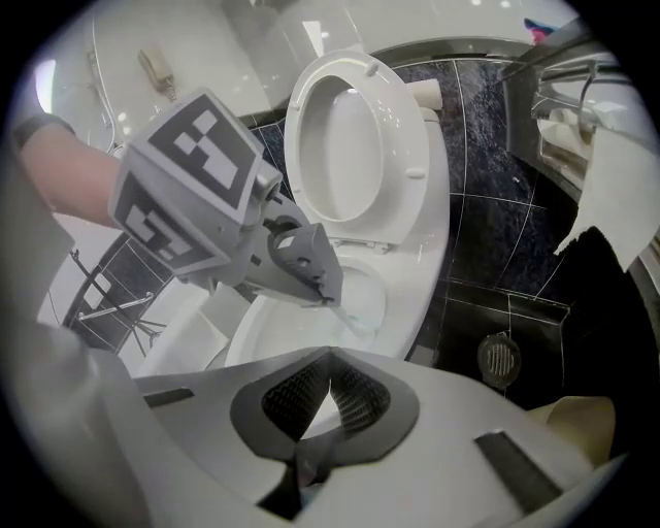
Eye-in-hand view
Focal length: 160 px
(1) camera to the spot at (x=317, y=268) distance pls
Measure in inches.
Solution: 5.5
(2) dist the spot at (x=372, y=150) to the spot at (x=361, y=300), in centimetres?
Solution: 38.5
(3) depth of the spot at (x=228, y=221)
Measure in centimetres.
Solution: 6.5
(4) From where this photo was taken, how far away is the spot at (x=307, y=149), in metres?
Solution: 0.319
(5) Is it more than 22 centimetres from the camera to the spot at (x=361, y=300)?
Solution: yep
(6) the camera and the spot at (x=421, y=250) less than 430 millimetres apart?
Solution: yep
